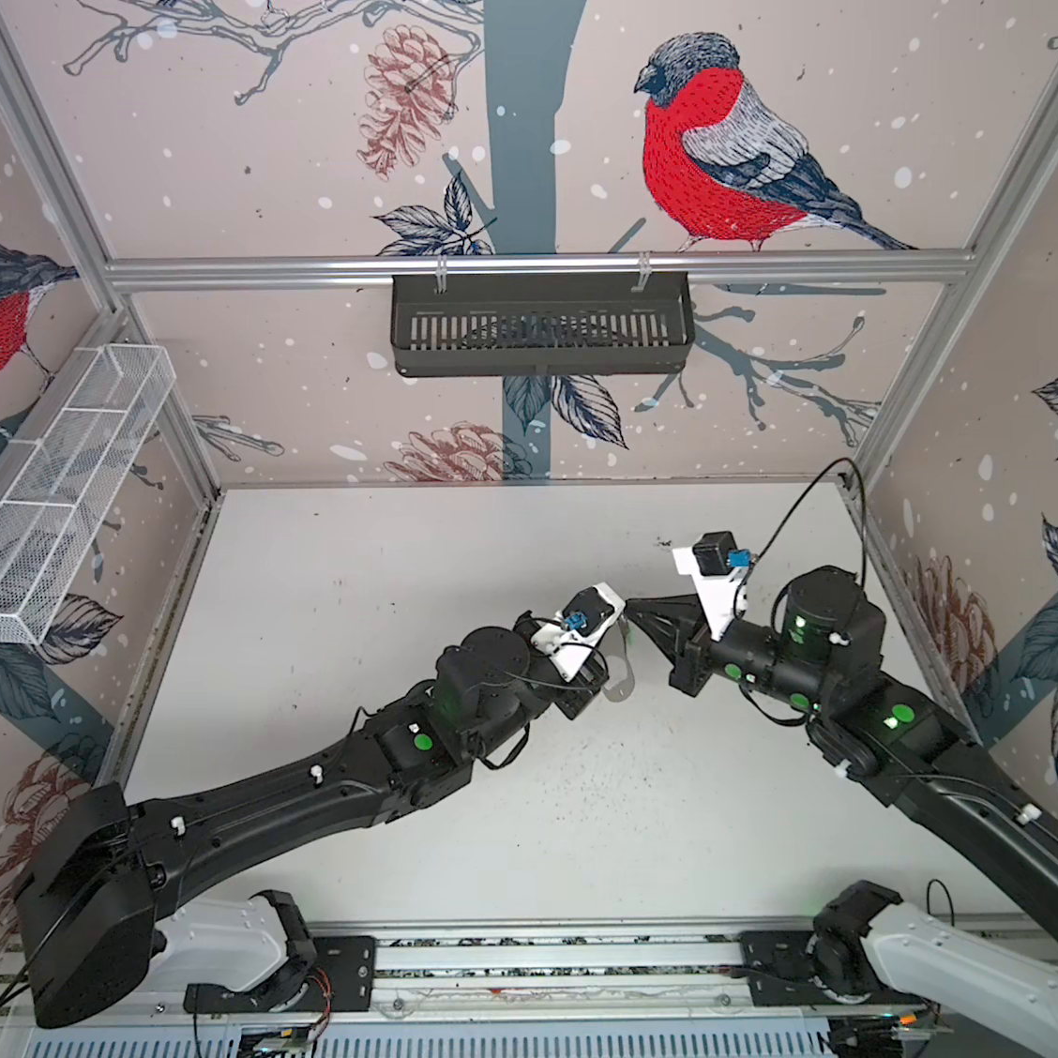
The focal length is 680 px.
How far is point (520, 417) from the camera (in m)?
1.206
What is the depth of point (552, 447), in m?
1.247
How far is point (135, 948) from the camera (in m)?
0.427
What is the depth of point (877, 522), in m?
1.236
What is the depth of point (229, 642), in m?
1.046
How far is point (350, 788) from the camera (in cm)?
51.2
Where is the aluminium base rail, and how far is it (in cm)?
(467, 1001), 73.6 cm
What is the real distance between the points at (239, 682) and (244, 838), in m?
0.575
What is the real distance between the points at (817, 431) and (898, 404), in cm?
13.1
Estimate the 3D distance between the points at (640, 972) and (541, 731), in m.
0.301
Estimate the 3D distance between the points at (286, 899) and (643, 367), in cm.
77.9
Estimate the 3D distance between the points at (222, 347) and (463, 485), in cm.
47.5
